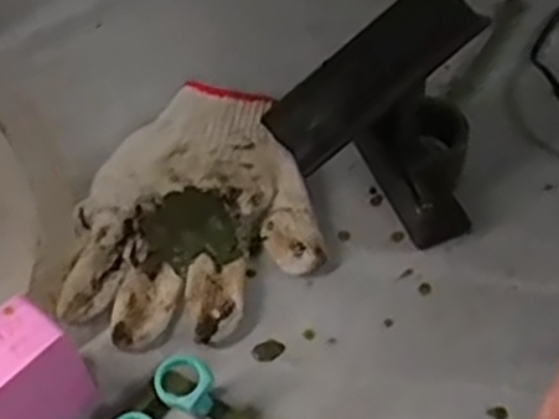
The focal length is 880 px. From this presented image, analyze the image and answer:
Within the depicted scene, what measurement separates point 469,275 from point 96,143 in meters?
0.279

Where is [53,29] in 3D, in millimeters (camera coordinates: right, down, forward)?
(-173, -138, 693)

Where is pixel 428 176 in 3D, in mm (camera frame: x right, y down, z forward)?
(90, -20, 533)

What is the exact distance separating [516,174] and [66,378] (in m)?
0.312

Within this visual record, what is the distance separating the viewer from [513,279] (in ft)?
1.699

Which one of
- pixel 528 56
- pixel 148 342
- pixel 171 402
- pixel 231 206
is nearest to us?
pixel 171 402

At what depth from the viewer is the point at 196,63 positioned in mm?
673

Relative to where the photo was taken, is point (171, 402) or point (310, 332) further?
point (310, 332)

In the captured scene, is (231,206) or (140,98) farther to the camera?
(140,98)

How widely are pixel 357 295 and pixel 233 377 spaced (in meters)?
0.088

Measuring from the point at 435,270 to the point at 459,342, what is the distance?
0.164 ft

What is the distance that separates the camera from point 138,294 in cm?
52.2

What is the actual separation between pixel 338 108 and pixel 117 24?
0.814 ft

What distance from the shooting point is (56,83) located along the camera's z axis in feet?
2.176

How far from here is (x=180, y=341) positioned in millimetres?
509

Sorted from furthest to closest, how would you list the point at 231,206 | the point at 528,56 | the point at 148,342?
the point at 528,56, the point at 231,206, the point at 148,342

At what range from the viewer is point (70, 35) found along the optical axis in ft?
2.263

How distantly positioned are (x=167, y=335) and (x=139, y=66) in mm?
246

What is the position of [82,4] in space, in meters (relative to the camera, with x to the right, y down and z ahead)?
(-0.155, -0.162, 0.710)

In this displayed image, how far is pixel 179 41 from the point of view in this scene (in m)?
0.689

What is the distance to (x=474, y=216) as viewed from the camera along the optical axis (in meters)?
0.552

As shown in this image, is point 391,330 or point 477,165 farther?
point 477,165

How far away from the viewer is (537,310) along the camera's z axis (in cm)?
50.4
